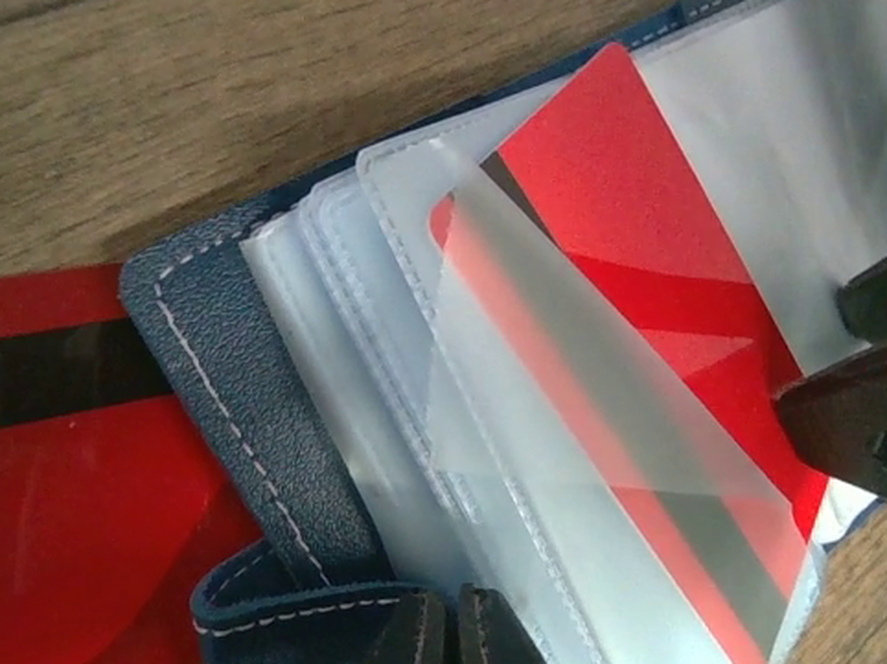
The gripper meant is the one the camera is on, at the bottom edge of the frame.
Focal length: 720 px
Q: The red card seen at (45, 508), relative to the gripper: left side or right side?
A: Left.
